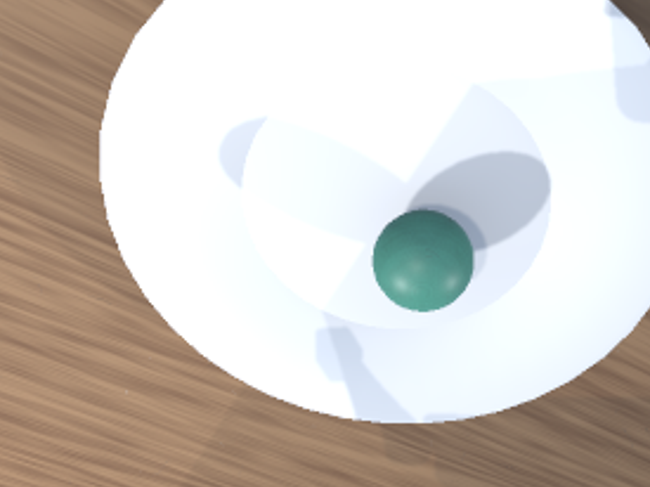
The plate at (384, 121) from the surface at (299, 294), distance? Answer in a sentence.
As the crow flies, the plate at (384, 121) to the surface at (299, 294) is 7.5 cm.
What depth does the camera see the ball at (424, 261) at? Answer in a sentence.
From the viewpoint of this photo, the ball at (424, 261) is 19.0 cm away.
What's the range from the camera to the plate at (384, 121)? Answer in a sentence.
The plate at (384, 121) lies at roughly 19.9 cm from the camera.
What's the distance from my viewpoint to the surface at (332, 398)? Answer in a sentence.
From the viewpoint of this photo, the surface at (332, 398) is 25.5 cm away.
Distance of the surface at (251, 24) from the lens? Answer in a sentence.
The surface at (251, 24) has a depth from the camera of 18.1 cm.
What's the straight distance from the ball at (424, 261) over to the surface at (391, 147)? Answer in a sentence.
The estimated distance from the surface at (391, 147) to the ball at (424, 261) is 3.8 cm.
